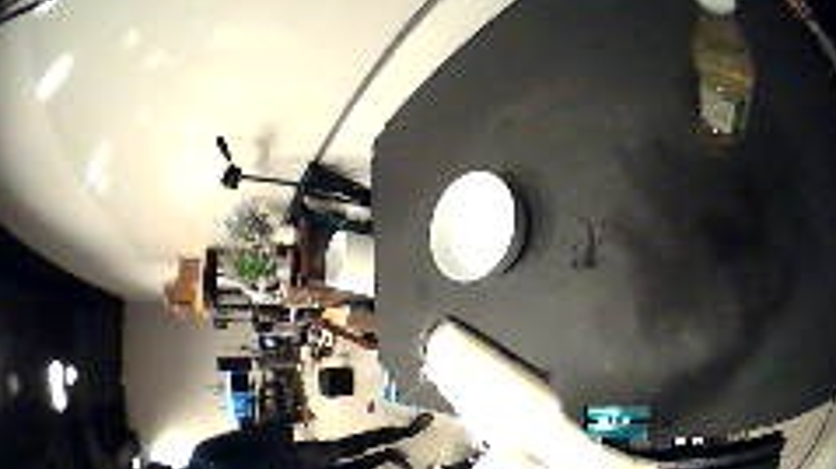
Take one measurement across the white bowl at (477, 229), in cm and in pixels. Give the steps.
Real span ≈ 18.8 cm
Opposite edges: (477, 173), (477, 278)
Span in the image = 278 − 173 = 105 px
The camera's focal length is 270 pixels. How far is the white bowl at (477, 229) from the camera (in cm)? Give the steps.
Depth = focal length × real span / span in the image = 270 × 18.8 / 105 = 48.3 cm
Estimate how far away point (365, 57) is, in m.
0.666
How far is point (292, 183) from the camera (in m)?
1.051
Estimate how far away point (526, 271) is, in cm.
41.7
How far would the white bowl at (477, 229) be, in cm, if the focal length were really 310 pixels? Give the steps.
Depth = focal length × real span / span in the image = 310 × 18.8 / 105 = 55.5 cm
